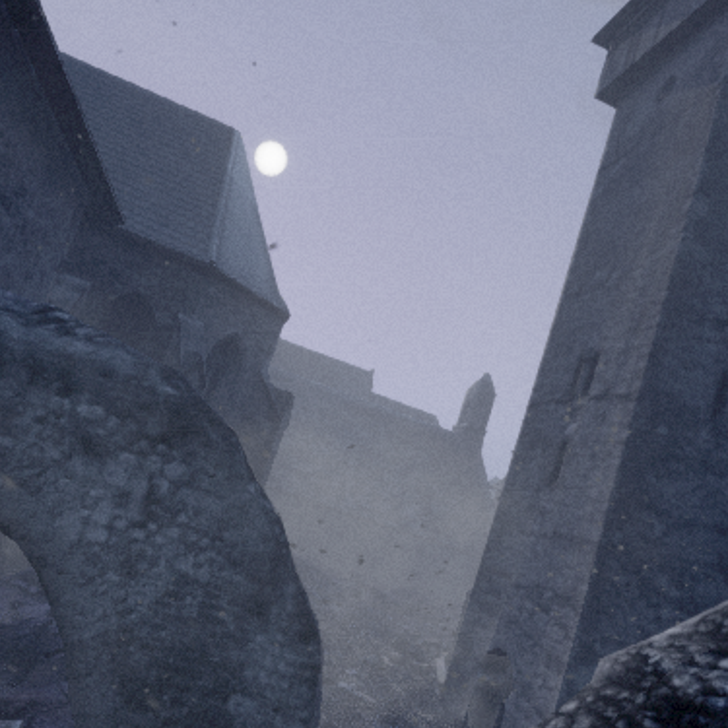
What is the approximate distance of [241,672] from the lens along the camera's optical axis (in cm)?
339

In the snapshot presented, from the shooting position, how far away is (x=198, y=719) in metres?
3.28

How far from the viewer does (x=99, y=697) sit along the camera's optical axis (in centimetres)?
320

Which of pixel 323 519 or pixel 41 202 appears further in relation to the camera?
pixel 323 519

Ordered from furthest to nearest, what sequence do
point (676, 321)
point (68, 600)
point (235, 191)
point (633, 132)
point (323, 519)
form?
point (323, 519) → point (235, 191) → point (633, 132) → point (676, 321) → point (68, 600)

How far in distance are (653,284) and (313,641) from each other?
29.9 ft

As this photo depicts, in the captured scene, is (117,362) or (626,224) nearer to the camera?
(117,362)

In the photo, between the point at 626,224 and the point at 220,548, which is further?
the point at 626,224

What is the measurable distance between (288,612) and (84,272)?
12.1 m

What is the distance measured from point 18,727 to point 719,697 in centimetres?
606

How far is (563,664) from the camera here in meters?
8.90

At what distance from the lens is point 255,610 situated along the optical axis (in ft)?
11.4

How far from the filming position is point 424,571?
29203mm

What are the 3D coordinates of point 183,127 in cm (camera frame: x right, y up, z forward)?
(-492, 625, 1705)

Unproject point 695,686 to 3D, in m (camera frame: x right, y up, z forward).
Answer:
(1.57, -1.55, 2.93)

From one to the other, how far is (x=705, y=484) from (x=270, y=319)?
10.2 metres

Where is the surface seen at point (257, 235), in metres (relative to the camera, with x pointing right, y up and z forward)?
(-2.90, 3.31, 16.71)

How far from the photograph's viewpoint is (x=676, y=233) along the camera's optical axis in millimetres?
10605

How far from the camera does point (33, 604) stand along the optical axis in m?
9.07

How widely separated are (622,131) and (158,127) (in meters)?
11.2

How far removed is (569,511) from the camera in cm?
1025

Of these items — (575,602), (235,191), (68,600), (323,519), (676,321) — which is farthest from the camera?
(323,519)

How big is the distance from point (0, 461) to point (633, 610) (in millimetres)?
9035
